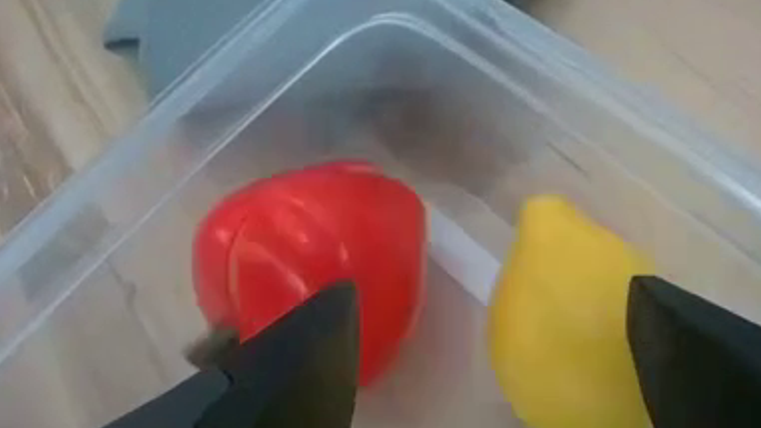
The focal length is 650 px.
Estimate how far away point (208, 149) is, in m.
0.162
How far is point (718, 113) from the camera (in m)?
0.186
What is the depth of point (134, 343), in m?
0.210
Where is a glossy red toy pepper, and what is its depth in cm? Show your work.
Position in the image: (322, 225)
Edges: (206, 216), (420, 294)
Size in pixels = √((420 − 206)² + (294 − 216)²) = 228 px
True size ≈ 5.3 cm
Distance = focal length × true size / size in pixels = 650 × 5.3 / 228 = 15.1 cm
